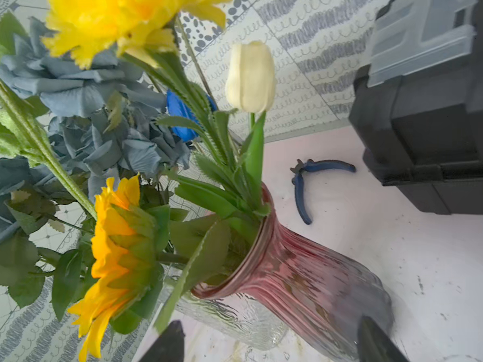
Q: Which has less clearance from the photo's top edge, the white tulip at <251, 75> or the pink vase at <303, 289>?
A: the white tulip
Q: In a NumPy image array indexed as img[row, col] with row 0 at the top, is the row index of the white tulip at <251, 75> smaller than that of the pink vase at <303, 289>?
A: yes
